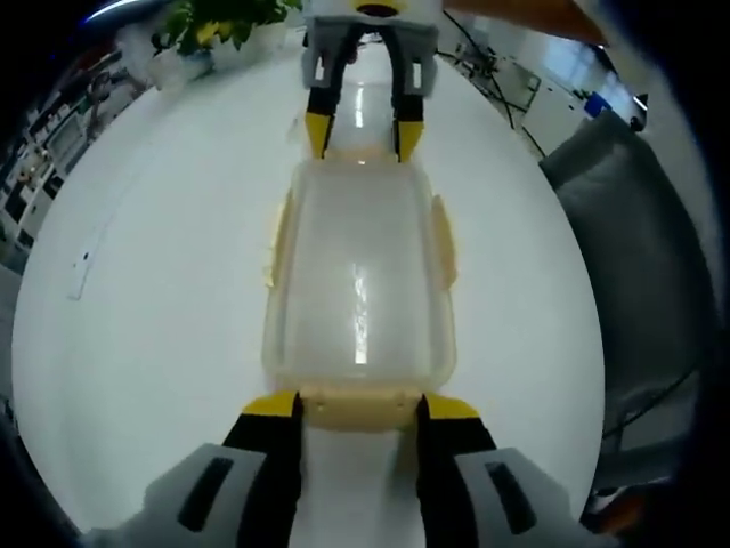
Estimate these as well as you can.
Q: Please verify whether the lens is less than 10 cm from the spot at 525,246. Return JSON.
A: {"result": false}
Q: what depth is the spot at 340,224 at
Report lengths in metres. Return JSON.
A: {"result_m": 0.156}
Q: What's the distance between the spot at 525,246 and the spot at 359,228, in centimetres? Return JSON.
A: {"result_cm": 15.2}
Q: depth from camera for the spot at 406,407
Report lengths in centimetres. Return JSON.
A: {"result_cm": 10.4}
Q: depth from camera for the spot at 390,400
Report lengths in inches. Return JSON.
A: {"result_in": 4.1}
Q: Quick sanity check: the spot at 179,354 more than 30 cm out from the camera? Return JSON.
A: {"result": false}
